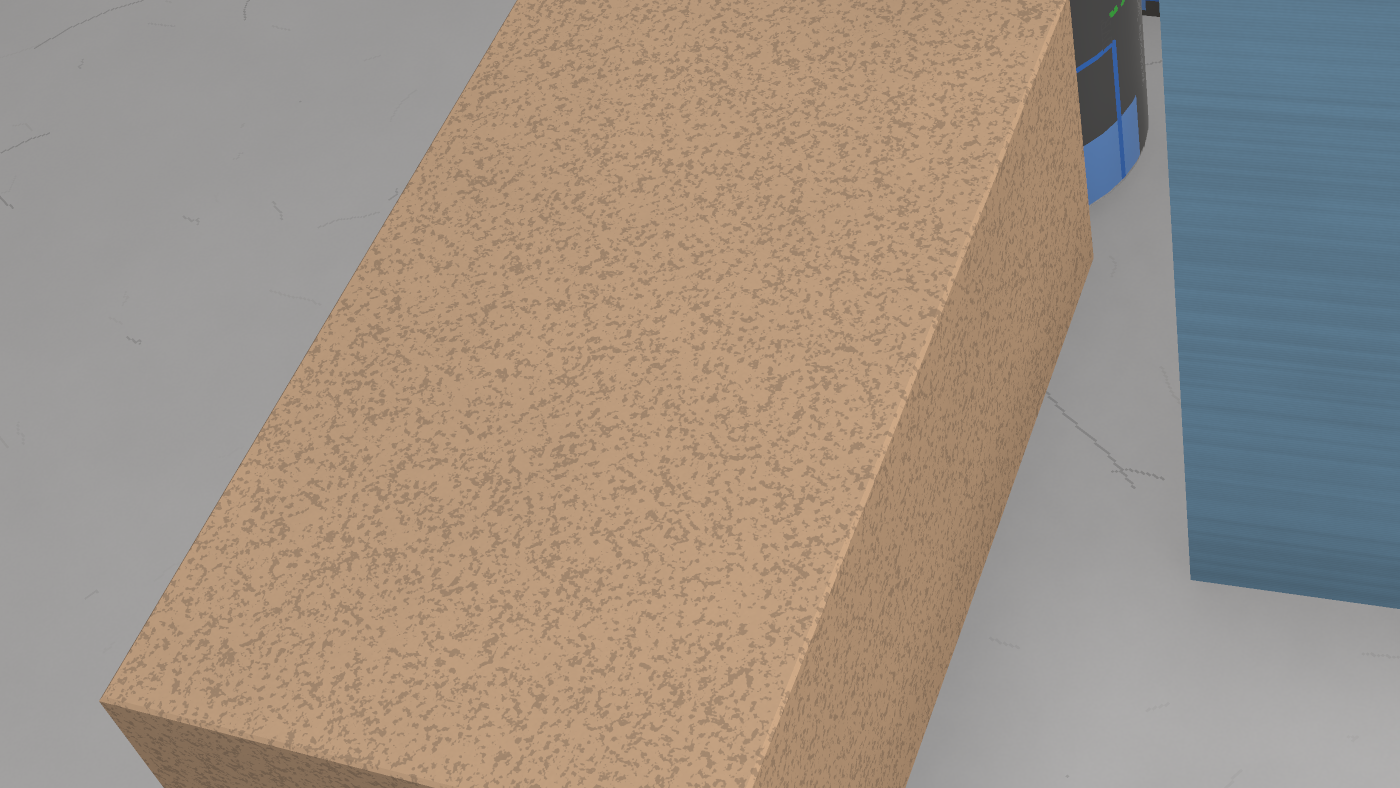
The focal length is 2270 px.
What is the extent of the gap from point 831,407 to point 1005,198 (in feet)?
0.239

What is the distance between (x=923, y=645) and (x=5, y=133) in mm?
358

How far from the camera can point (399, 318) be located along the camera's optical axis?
481mm

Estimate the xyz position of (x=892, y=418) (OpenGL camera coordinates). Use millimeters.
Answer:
(37, -5, -438)

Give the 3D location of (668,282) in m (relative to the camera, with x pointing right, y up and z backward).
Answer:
(-0.007, 0.023, -0.472)

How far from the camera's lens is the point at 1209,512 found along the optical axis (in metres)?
0.485

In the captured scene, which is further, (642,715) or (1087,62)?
(1087,62)

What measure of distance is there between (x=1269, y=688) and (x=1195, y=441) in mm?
60

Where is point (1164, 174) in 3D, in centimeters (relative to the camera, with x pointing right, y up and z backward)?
(12.0, 5.7, -58.6)

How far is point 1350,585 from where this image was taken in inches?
19.31

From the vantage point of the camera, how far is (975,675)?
0.502 meters

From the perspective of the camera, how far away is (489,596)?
0.429 meters

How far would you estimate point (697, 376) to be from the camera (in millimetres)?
454

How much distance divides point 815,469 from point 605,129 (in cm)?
11.2

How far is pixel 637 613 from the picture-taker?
0.420 meters

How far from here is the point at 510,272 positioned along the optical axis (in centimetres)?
48.3

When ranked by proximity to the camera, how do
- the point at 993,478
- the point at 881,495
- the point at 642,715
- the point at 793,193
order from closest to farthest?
the point at 642,715, the point at 881,495, the point at 793,193, the point at 993,478

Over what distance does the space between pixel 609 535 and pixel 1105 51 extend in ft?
0.638

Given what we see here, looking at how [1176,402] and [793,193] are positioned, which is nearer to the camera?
[793,193]

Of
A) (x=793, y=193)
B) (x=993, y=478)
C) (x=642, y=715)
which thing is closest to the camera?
(x=642, y=715)

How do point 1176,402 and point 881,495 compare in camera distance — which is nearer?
point 881,495

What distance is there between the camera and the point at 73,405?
61.1cm

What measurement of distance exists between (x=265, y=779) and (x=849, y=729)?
0.370ft
